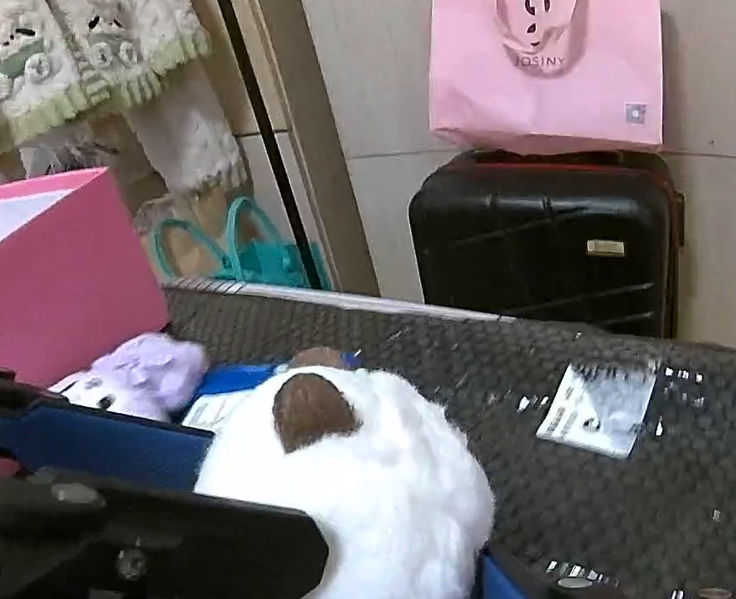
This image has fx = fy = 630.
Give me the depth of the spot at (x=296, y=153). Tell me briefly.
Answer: Maybe 51.7 inches.
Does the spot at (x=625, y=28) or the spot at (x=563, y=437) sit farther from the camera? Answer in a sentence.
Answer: The spot at (x=625, y=28) is further away.
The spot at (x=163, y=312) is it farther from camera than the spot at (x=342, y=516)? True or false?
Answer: True
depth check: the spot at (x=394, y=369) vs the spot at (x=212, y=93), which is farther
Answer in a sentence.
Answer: The more distant is the spot at (x=212, y=93).
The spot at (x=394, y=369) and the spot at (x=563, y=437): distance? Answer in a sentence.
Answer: The distance is about 3.7 inches.
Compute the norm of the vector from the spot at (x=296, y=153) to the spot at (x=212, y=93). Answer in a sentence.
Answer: It comes to 8.8 inches.
